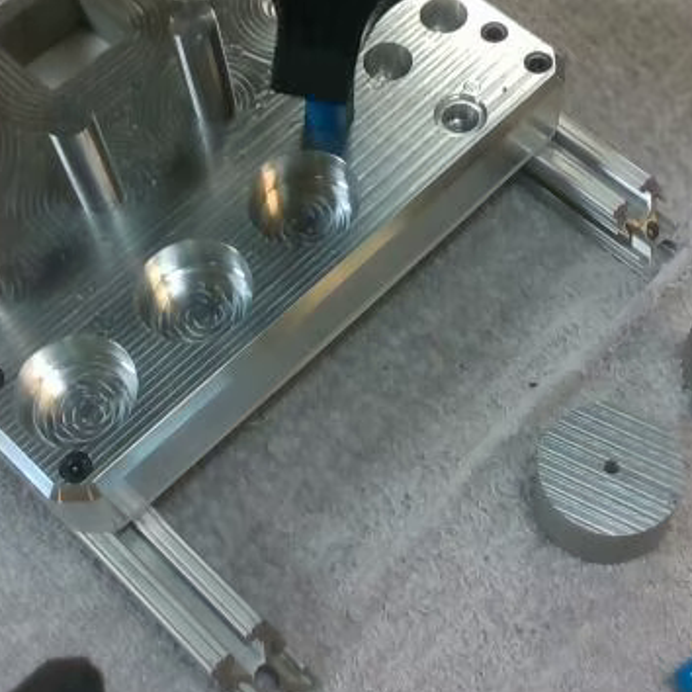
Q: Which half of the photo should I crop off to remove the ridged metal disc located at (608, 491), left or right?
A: Right.
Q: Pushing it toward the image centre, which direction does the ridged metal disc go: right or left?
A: Left.
